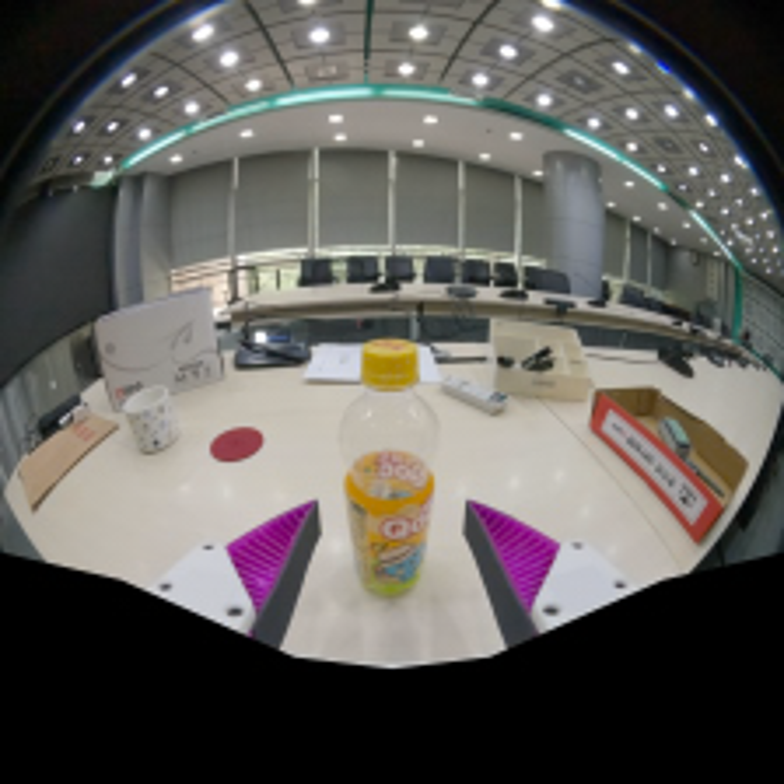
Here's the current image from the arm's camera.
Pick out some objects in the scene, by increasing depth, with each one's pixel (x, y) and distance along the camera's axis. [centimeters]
- orange juice bottle: [386, 435]; 15.9 cm
- white patterned cup: [152, 414]; 36.5 cm
- red round coaster: [232, 446]; 42.2 cm
- white cardboard box: [166, 341]; 52.7 cm
- white remote control: [481, 397]; 53.3 cm
- white cardboard box: [572, 379]; 54.4 cm
- white paper sheet: [341, 362]; 72.0 cm
- black office chair: [631, 295]; 308.3 cm
- black office chair: [551, 281]; 316.7 cm
- black office chair: [313, 271]; 441.5 cm
- black office chair: [358, 267]; 461.3 cm
- black office chair: [397, 267]; 485.9 cm
- black office chair: [439, 267]; 487.2 cm
- black office chair: [474, 271]; 502.4 cm
- black office chair: [502, 271]; 542.8 cm

